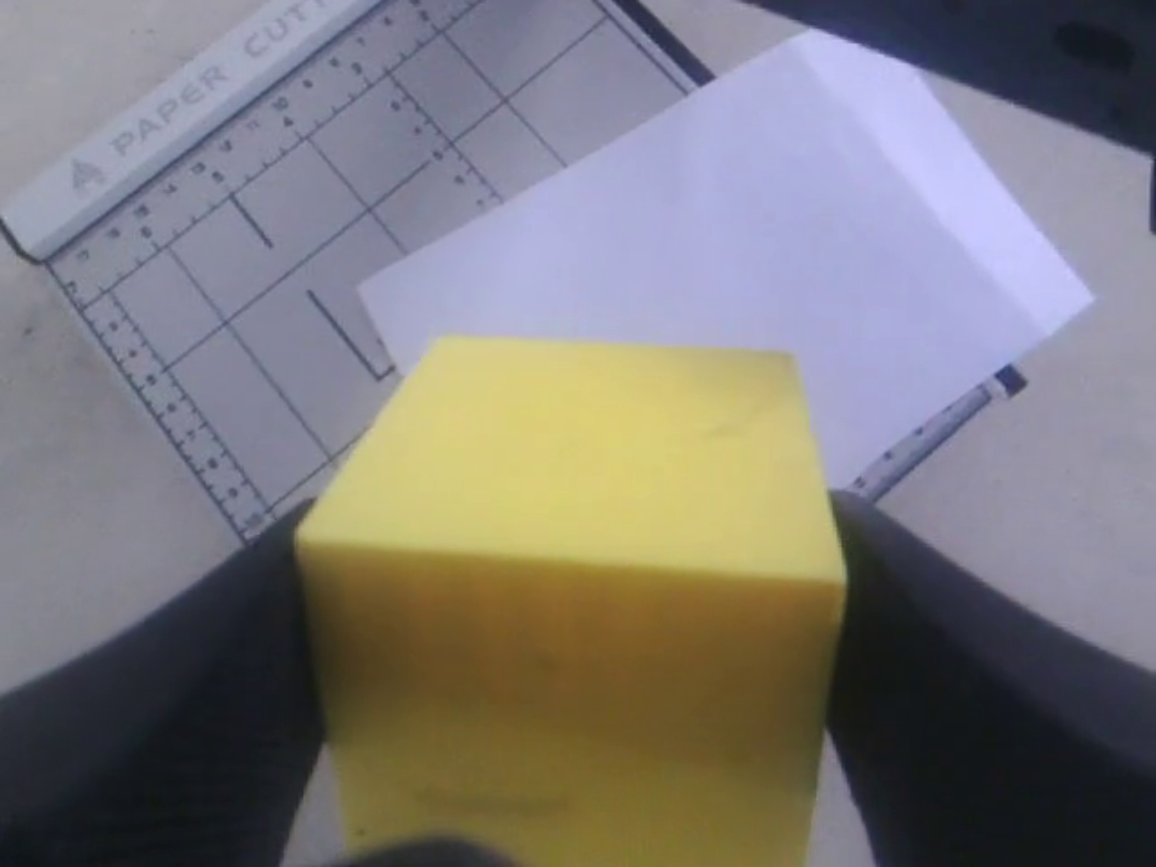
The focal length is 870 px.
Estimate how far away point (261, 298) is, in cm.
25.0
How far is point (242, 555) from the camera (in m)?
0.100
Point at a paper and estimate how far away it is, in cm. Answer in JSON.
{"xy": [808, 212], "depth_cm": 24.2}
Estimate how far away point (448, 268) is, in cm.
24.6
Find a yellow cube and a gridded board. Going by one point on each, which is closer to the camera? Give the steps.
Yellow cube: pixel (571, 560), depth ≈ 9.6 cm
Gridded board: pixel (214, 284), depth ≈ 25.2 cm
Depths: 9.6 < 25.2
Closer: yellow cube
